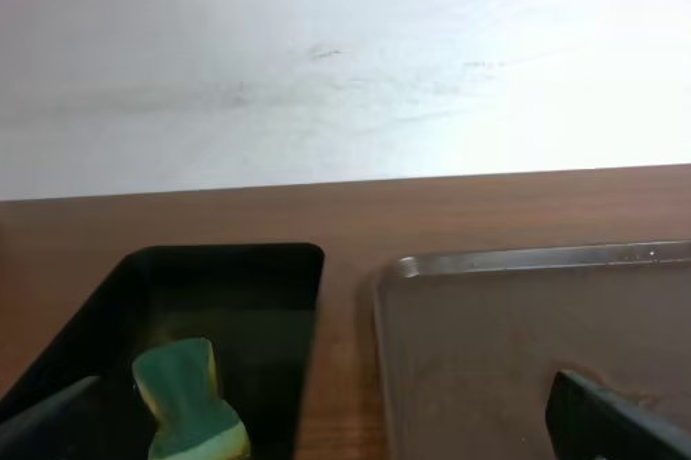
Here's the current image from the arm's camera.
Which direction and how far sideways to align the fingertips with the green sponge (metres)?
Left 0.073m.

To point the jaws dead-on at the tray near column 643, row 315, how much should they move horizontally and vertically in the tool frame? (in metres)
Right 0.246m, down 0.134m.

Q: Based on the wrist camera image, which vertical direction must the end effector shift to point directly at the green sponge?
Down.

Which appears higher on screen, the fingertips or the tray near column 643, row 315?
The tray near column 643, row 315.

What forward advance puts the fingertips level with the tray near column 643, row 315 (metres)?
About 0.219m.

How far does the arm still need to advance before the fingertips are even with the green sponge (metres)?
About 0.104m.

